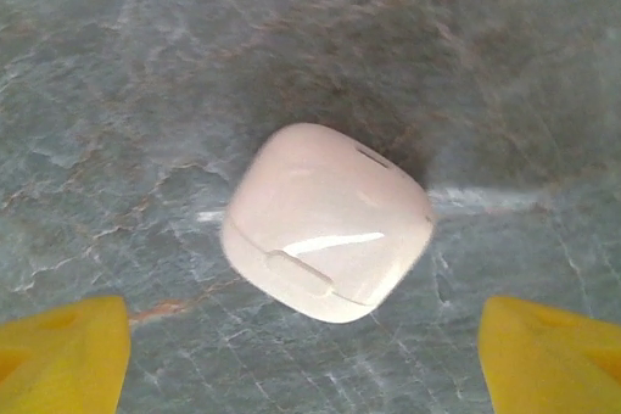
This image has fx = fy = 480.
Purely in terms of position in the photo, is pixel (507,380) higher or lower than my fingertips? lower
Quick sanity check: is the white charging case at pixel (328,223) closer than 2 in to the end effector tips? yes
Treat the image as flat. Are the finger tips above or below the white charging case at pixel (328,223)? below
